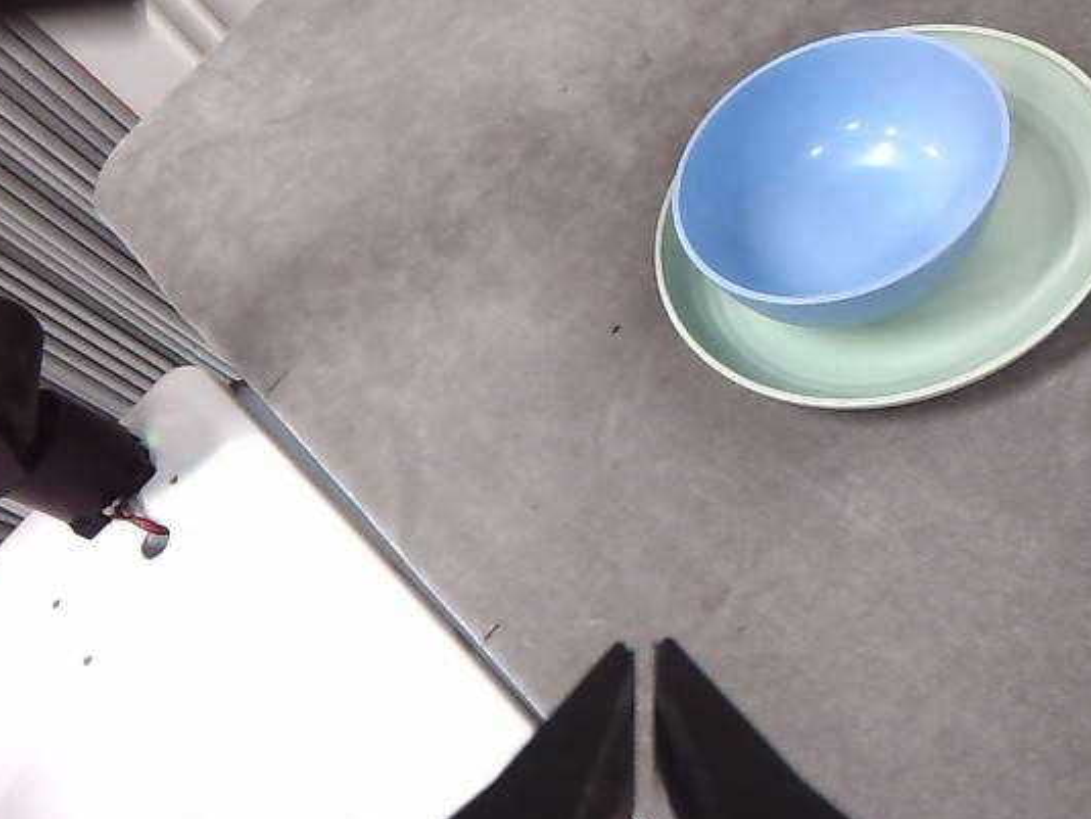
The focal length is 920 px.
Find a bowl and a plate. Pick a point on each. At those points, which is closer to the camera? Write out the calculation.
Bowl: pixel (834, 186), depth: about 42.5 cm
Plate: pixel (1053, 233), depth: about 38.1 cm
Compare the depths: 38.1 < 42.5
Closer to the camera: plate
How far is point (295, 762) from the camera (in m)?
0.414
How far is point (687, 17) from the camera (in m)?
0.531
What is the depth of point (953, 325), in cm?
38.3
